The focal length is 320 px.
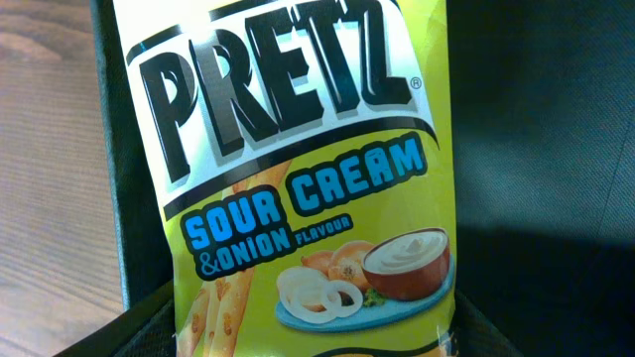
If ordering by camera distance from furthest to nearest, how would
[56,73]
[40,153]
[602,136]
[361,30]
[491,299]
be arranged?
1. [40,153]
2. [56,73]
3. [491,299]
4. [602,136]
5. [361,30]

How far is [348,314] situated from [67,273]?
0.888 feet

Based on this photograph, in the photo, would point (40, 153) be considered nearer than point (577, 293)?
No

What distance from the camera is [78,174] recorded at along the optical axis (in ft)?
0.71

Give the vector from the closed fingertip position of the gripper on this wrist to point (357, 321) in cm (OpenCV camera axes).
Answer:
(0.9, -0.6, -3.0)

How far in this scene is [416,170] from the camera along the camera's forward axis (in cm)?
6.6

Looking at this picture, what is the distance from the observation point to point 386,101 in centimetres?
6.5

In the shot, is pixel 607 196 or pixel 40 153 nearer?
pixel 607 196

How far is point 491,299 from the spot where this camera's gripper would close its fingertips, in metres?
0.11

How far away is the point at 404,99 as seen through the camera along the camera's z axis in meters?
0.07

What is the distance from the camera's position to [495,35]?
13.2 cm

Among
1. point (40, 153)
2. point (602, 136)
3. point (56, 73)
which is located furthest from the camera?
point (40, 153)

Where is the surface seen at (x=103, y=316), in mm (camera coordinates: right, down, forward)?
(-162, 107, 244)

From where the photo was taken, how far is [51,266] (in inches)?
9.80

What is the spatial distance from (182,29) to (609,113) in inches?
6.20

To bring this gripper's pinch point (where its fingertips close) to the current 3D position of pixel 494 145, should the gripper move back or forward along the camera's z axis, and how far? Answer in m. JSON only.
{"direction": "forward", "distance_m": 0.046}

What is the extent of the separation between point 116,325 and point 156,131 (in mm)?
40

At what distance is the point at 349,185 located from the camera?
64mm

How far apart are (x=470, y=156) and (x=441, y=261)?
93mm

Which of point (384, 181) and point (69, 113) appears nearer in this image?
point (384, 181)

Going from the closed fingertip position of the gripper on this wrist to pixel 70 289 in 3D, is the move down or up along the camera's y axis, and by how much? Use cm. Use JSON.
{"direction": "down", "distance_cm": 5.3}

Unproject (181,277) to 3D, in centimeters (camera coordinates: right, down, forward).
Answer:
(-2.9, 2.2, 6.9)

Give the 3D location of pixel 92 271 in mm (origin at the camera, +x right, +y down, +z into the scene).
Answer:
(-164, 70, 236)

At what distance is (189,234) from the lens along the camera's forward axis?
0.07m

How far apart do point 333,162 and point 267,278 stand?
0.03 metres

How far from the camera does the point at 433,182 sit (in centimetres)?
6.7

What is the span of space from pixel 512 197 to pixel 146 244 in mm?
151
